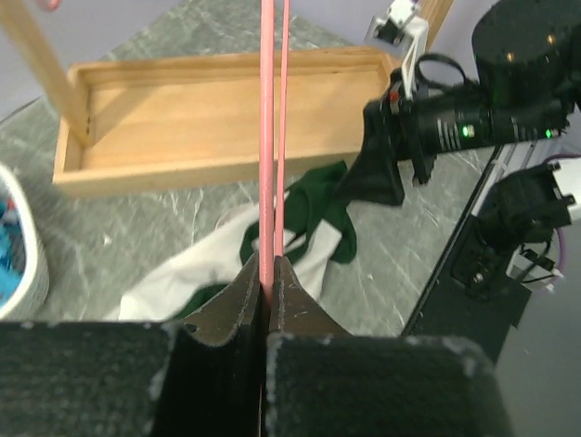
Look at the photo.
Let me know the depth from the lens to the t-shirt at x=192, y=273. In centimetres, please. about 43.1 centimetres
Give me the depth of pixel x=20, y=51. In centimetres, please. about 42.6 centimetres
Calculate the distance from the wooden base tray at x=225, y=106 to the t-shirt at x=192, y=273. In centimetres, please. about 34.0 centimetres
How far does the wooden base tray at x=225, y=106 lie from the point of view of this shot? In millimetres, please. about 645 millimetres
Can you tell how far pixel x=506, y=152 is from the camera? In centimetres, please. about 65.1 centimetres
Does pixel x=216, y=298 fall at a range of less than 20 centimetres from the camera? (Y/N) Y
